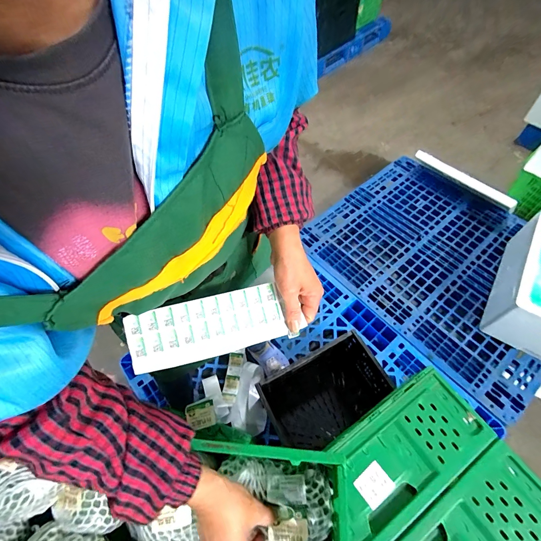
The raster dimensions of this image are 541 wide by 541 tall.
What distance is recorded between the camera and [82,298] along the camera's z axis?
220mm

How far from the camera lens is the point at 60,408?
252mm

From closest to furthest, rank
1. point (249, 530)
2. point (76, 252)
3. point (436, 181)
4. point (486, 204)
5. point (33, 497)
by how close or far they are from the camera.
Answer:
point (76, 252), point (249, 530), point (33, 497), point (486, 204), point (436, 181)

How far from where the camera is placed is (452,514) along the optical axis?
2.024ft

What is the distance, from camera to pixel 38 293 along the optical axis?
0.198 m

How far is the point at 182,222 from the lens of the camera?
0.238m

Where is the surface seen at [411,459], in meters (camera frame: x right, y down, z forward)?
(0.317, 0.425, 0.666)

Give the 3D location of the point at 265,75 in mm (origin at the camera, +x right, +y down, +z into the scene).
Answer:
(-4, -153, 232)

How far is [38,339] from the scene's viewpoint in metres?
0.212

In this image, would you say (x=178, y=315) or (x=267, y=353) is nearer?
(x=178, y=315)

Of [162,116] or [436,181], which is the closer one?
[162,116]

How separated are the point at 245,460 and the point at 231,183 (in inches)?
16.41

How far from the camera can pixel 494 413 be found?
3.402 ft

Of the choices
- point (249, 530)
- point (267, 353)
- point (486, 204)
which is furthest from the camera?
point (486, 204)

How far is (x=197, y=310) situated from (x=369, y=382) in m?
0.878

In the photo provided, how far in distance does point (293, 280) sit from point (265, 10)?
0.888ft

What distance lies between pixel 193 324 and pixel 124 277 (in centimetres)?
17.0

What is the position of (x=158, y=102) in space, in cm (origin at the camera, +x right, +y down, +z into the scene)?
(-6.1, -9.2, 16.2)

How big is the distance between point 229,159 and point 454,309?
1284 millimetres

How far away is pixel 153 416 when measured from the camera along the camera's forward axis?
0.333 meters

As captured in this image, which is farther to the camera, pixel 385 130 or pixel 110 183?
pixel 385 130

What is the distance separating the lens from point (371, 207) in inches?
59.60

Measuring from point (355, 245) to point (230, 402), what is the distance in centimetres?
89.5
